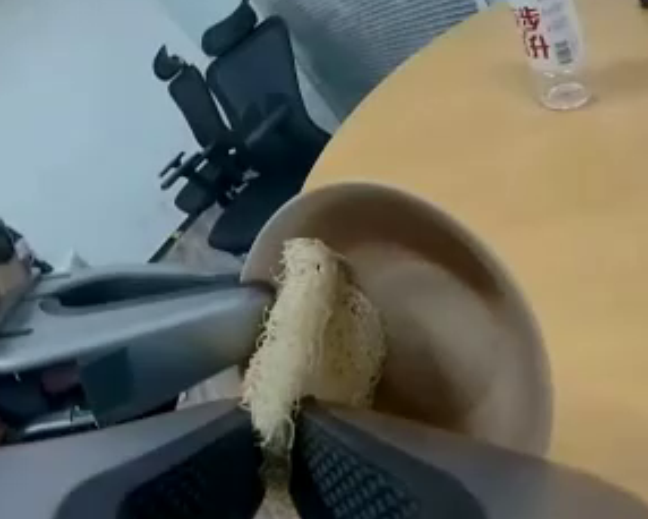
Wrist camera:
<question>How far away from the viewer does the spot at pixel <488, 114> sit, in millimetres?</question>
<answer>397 millimetres</answer>
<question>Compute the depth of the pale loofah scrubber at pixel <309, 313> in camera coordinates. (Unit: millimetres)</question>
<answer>114 millimetres</answer>
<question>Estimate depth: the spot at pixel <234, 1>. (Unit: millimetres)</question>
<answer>1468 millimetres</answer>
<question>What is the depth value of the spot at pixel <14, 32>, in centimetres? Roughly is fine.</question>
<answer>156 centimetres</answer>
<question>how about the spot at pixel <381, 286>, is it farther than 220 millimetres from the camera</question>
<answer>No</answer>
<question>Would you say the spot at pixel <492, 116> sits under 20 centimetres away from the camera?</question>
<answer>No</answer>
